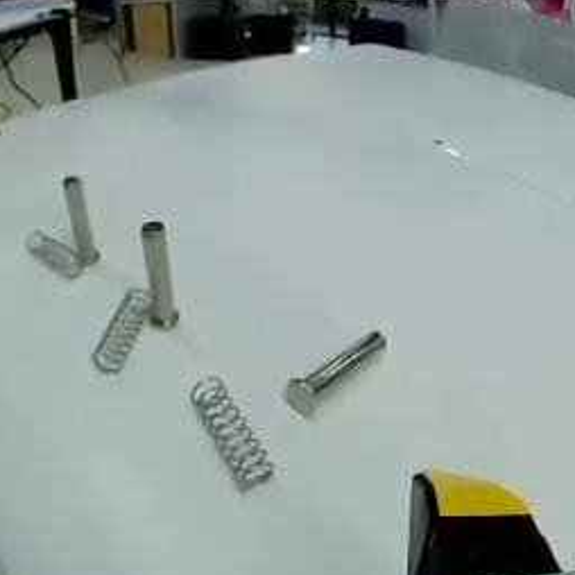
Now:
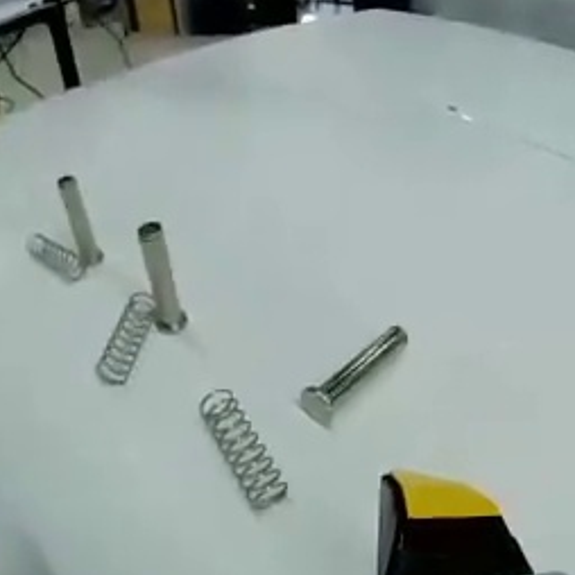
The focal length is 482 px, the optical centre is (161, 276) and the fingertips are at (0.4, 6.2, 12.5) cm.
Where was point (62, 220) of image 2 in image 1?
[63, 219]
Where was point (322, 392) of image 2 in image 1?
[307, 384]
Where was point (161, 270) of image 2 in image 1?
[160, 267]
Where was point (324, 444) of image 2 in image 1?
[307, 434]
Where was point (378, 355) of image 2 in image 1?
[359, 356]
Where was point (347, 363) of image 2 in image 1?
[330, 360]
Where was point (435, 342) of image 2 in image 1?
[412, 349]
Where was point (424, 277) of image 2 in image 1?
[404, 291]
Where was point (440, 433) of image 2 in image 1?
[415, 429]
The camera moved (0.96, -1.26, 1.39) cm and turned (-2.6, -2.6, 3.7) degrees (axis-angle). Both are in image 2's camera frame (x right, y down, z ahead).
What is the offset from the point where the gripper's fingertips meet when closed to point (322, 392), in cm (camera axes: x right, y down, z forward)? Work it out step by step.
In image 1: (307, 384)
Lens distortion: noticeable, but triangulation still works here
Without the rotation = (307, 384) rotated by (2.6, 2.6, -3.7) degrees = (336, 352)
Shift in y = 352 - 392 = -40 px
Pixels from centre = 352 - 276 = 76 px
Depth = (focal length × move down - pixels from centre × move ahead) / shift = (482 × (-1.26) - 76 × 1.39) / (-40) = (-607.32 - 105.64) / (-40) = -712.96 / (-40) = 17.8 cm
Right of the camera ≈ 6.3 cm
Down from the camera ≈ 4.6 cm
Offset = (right, down, depth) - fingertips = (6.3, 4.6, 17.8) - (0.4, 6.2, 12.5) = (5.9, -1.6, 5.3) cm
Between the fingers? no
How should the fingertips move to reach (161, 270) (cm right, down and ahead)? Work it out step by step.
In image 1: (160, 267)
Lens distortion: small
Without the rotation = (160, 267) rotated by (2.6, 2.6, -3.7) degrees = (181, 244)
Shift in y = 244 - 270 = -26 px
Pixels from centre = 244 - 276 = -32 px
Depth = (focal length × move down - pixels from centre × move ahead) / shift = (482 × (-1.26) - (-32) × 1.39) / (-26) = (-607.32 - (-44.48)) / (-26) = -562.84 / (-26) = 21.6 cm
Right of the camera = (x - centre x) × depth / focal length = (161 - 161) × 21.6 / 482 = 0.0 cm
Down from the camera = (y - centre y) × depth / focal length = (270 - 276) × 21.6 / 482 = -0.3 cm
Offset = (right, down, depth) - fingertips = (0.0, -0.3, 21.6) - (0.4, 6.2, 12.5) = (-0.4, -6.5, 9.1) cm
Between the fingers? no
